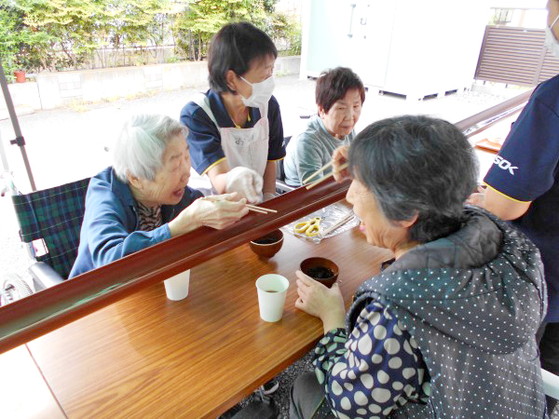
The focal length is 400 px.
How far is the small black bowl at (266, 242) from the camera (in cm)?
160.2
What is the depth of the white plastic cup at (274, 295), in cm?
128.0
